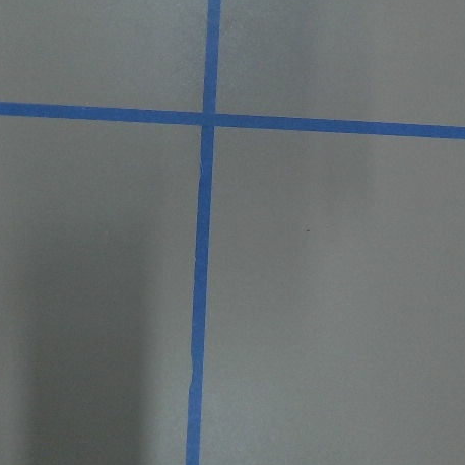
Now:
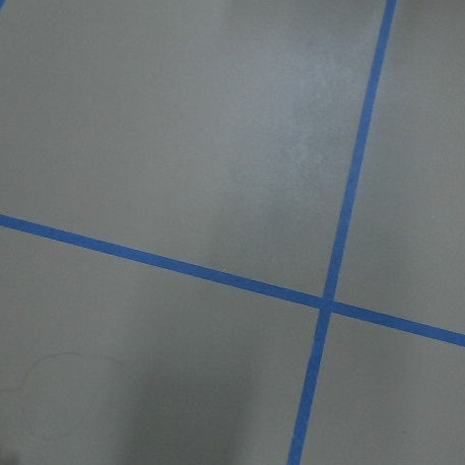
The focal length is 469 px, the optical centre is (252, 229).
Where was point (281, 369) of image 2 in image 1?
[171, 196]
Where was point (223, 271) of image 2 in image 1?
[85, 104]
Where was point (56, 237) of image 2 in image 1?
out of view
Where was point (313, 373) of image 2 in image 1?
[205, 193]
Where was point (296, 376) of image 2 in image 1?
[189, 199]
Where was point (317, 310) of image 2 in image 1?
[198, 126]
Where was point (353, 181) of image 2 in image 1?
out of view
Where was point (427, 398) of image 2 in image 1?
[328, 194]
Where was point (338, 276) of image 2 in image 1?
[216, 85]
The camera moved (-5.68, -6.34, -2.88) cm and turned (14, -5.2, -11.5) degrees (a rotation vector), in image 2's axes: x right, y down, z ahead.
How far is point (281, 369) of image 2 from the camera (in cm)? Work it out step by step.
Match in image 1: (171, 196)
Lens distortion: small
With the camera's turn undone = (171, 196) rotated by (-14, 5.2, 11.5) degrees = (210, 299)
Shift in x = 210 - 281 = -71 px
Pixels from centre = 210 - 252 = -42 px
Depth = (focal length · move right - pixels from centre · move ahead) / shift = (469 · (-5.68) - (-42) · (-2.88)) / (-71) = (-2663.92 - 120.96) / (-71) = -2784.88 / (-71) = 39.2 cm
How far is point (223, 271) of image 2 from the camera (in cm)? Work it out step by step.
Match in image 1: (85, 104)
Lens distortion: small
With the camera's turn undone = (85, 104) rotated by (-14, 5.2, 11.5) degrees = (152, 198)
Shift in y = 198 - 271 = -73 px
Pixels from centre = 198 - 229 = -31 px
Depth = (focal length · move down - pixels from centre · move ahead) / shift = (469 · (-6.34) - (-31) · (-2.88)) / (-73) = (-2973.46 - 89.28) / (-73) = -3062.74 / (-73) = 42.0 cm
